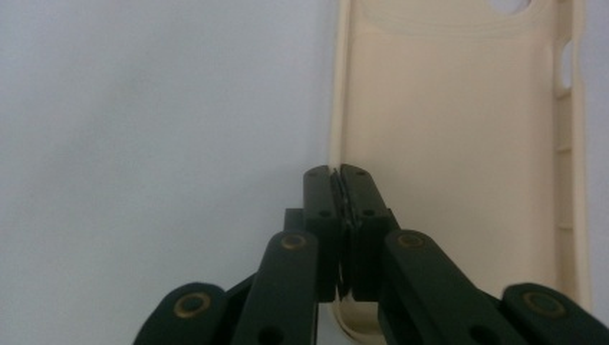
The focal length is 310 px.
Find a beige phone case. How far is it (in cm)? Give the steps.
Position in the image: (457, 120)
Edge pixels: (331, 153), (582, 153)
Apparent size = 582 - 331 = 251 px
Actual size ≈ 7.4 cm
Depth = focal length × actual size / apparent size = 310 × 7.4 / 251 = 9.1 cm
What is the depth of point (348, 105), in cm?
9.7
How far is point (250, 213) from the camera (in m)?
0.113
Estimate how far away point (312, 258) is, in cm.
6.5
